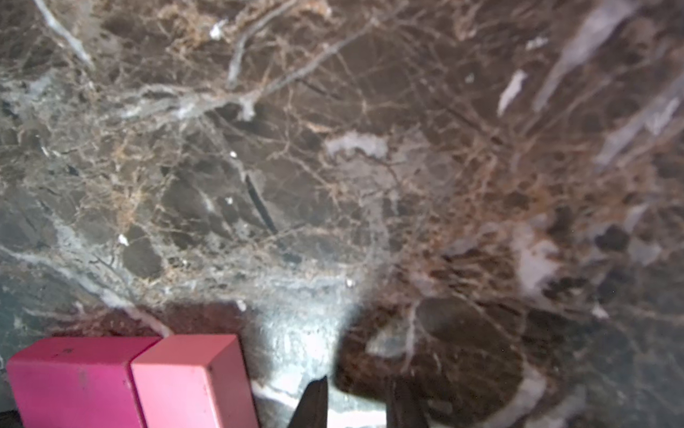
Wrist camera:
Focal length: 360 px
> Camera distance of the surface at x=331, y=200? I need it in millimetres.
92 mm
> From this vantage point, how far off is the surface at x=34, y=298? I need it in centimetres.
14.5 cm
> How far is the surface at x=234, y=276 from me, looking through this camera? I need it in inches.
4.3 in
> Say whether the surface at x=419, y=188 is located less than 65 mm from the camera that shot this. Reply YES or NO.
NO
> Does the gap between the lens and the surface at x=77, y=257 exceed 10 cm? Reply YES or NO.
YES
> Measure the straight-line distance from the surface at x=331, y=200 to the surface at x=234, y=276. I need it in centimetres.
3.9 cm
